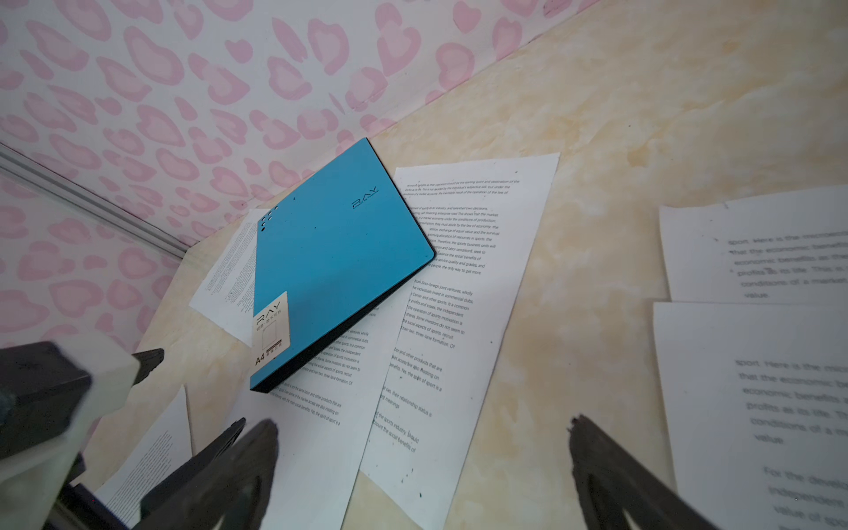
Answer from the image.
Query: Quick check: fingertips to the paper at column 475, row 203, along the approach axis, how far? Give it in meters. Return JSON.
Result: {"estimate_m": 0.232}
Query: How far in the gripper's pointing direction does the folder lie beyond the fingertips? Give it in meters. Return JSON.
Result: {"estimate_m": 0.282}
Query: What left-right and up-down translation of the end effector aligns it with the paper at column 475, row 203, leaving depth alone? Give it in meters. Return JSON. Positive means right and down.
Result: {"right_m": 0.058, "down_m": -0.005}
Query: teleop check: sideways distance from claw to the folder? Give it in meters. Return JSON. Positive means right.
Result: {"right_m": -0.094}
